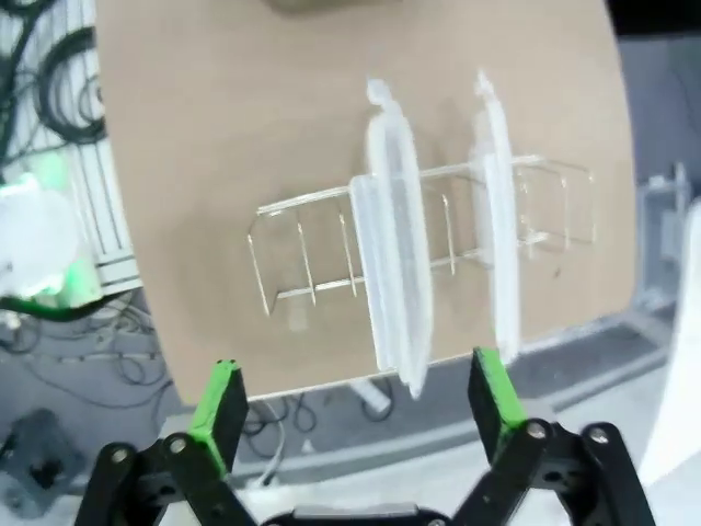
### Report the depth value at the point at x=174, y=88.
That's 0.333 meters.

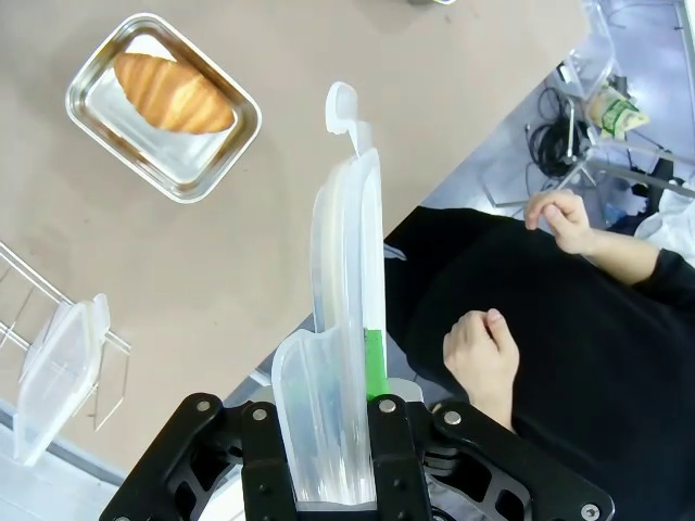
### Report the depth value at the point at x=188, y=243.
That's 0.437 meters.

